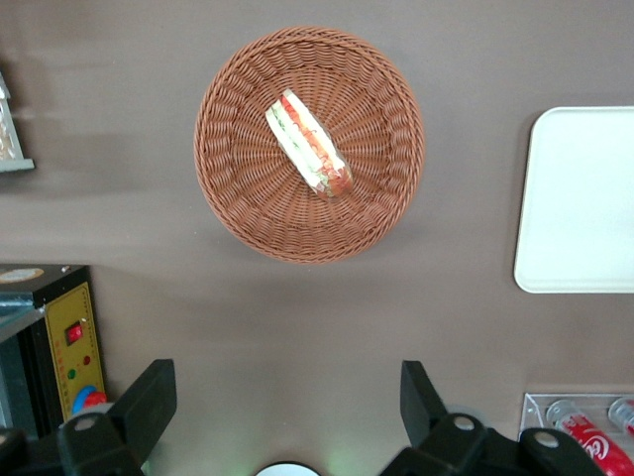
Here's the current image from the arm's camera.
How far back from the lens is the round reddish-brown basket at [239, 208]? 21.2 inches
Looking at the sandwich at [309, 146], how wide is it? 2.1 inches
Could you tell me whether the round reddish-brown basket at [239, 208] would fit into a gap 7 inches wide? no
which one is more distant the sandwich at [309, 146] or the cream tray at [584, 198] the cream tray
How far into the scene is the yellow panel at [69, 347], counting from the camera? 21.4 inches
